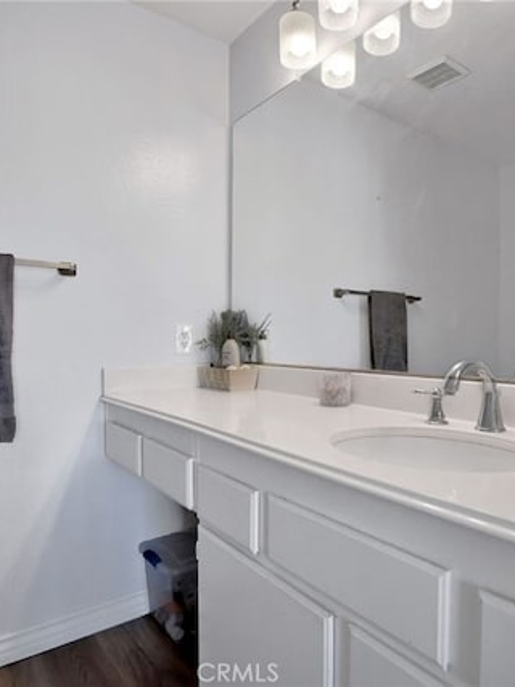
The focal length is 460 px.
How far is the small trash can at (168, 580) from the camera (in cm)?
161.7
